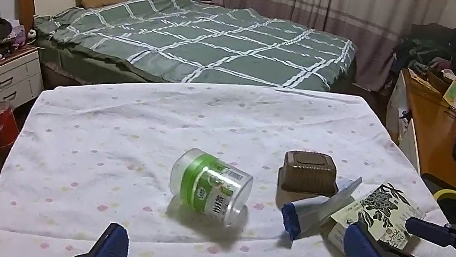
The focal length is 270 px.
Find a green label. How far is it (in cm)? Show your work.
Pixel: (210, 186)
Edge pixels: (184, 172), (232, 197)
Apparent size = √((232 - 184)² + (197 - 172)²) = 54 px
Actual size ≈ 5.1 cm
Distance = focal length · actual size / apparent size = 270 · 5.1 / 54 = 25.5 cm
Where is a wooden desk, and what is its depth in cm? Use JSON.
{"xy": [434, 128], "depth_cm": 97.3}
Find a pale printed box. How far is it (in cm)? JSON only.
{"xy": [376, 211], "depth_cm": 25.3}
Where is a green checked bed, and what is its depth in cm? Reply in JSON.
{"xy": [200, 41], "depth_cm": 135.6}
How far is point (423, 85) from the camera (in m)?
1.498
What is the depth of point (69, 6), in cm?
165.8
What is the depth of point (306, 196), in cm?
28.4
